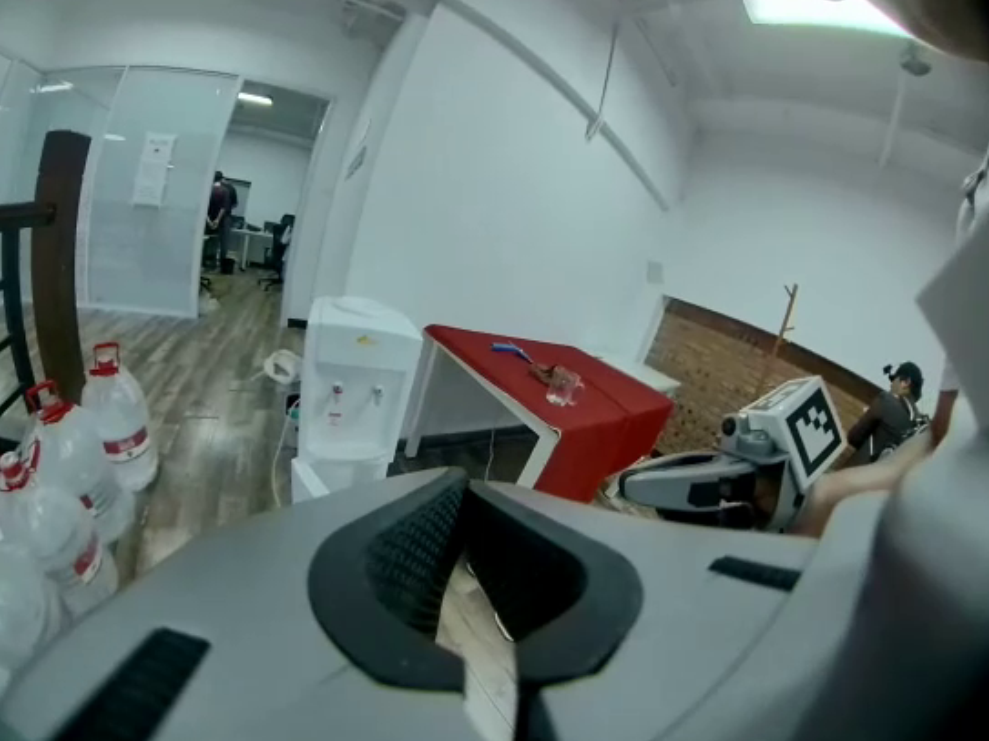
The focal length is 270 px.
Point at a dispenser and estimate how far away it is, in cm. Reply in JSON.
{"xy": [352, 390], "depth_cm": 71.2}
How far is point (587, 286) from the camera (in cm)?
175.1
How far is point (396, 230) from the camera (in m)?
1.00
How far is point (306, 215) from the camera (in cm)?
230.3
